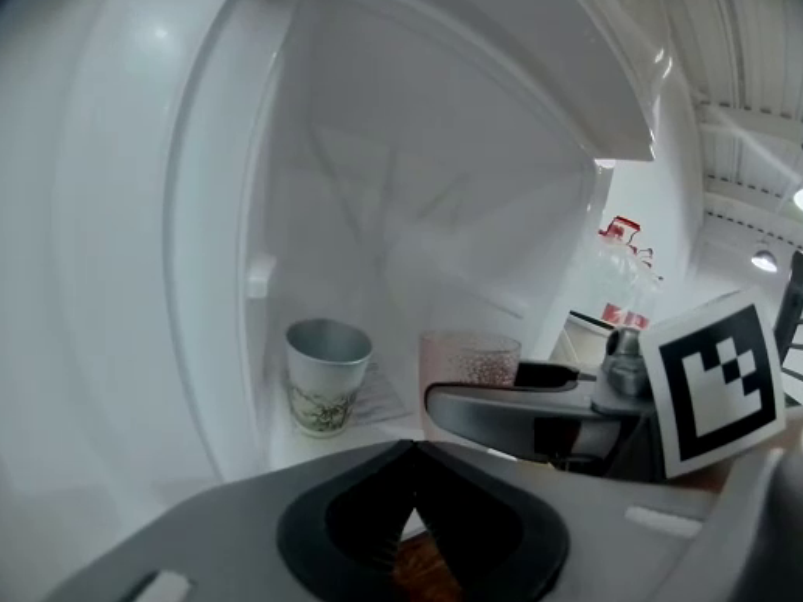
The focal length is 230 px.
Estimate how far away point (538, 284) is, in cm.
21.4
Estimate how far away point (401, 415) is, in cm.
26.0
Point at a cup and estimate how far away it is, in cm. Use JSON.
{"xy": [328, 354], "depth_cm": 21.4}
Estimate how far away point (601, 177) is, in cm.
15.7
